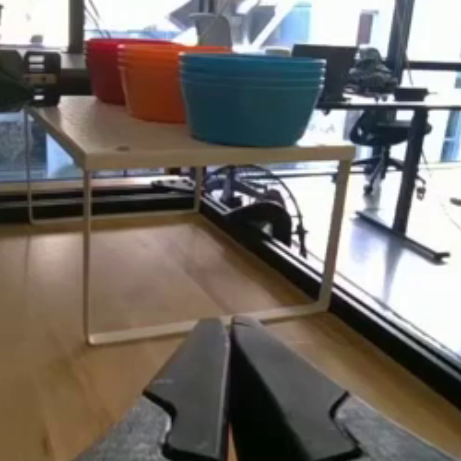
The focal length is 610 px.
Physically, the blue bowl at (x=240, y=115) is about 9.9 centimeters in length.
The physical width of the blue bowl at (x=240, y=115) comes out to 4.5 centimeters.
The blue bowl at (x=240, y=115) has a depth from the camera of 47.2 centimeters.
